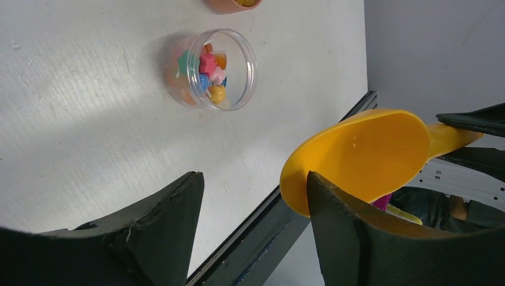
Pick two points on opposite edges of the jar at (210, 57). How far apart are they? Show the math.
True span: about 7.6 cm
Opposite edges: (210, 30), (210, 109)
Span in the image = 109 - 30 = 79 px
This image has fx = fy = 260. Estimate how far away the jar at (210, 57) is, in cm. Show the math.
Depth = focal length * true span / span in the image = 260 * 7.6 / 79 = 25.0 cm
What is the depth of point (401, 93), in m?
0.753
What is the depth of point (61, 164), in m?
0.219
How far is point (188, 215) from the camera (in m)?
0.120
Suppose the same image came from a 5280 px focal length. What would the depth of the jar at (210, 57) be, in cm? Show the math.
Depth = focal length * true span / span in the image = 5280 * 7.6 / 79 = 507.9 cm
